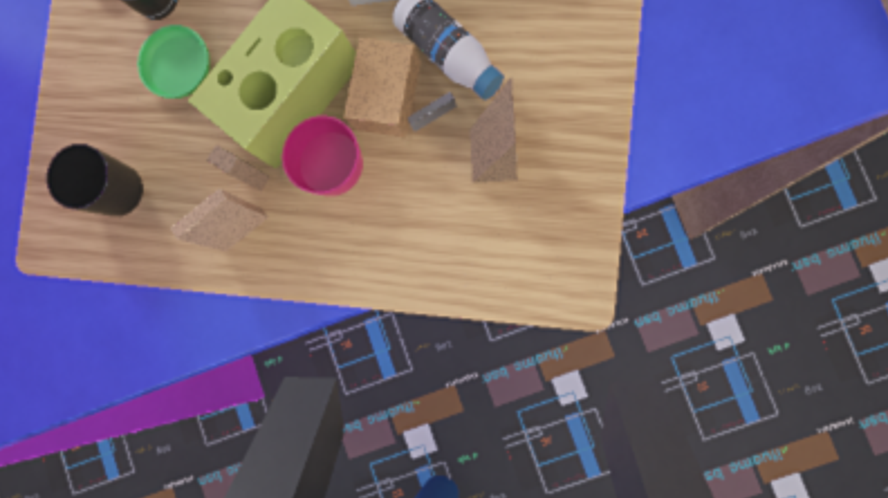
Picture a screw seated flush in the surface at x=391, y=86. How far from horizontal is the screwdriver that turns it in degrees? 89
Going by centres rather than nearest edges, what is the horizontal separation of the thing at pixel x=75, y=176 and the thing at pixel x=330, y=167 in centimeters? 23.8
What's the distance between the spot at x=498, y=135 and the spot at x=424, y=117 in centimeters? 10.4
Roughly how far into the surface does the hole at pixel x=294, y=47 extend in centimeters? 1.4
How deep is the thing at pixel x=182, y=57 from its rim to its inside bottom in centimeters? 1.0
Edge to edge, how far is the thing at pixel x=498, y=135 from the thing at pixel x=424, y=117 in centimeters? 2.7
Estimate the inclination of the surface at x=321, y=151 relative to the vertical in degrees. 89
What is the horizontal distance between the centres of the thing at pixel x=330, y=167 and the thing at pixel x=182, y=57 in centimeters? 20.4
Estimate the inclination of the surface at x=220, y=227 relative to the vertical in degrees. 0
